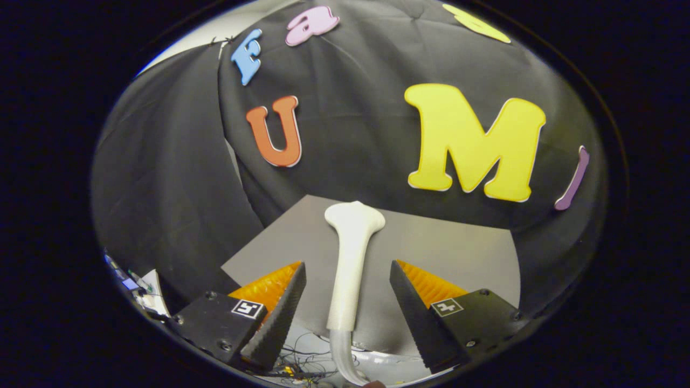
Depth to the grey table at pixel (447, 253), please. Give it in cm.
22.3 cm
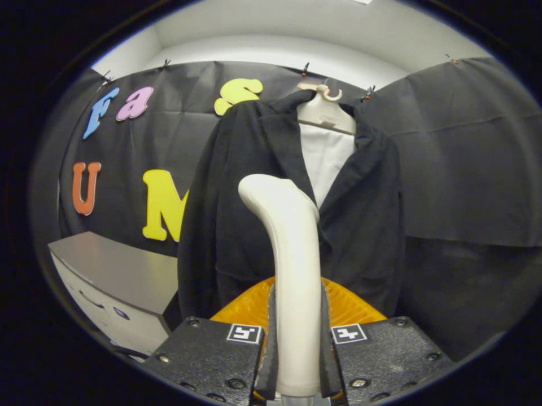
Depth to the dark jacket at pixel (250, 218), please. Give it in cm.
26.4 cm
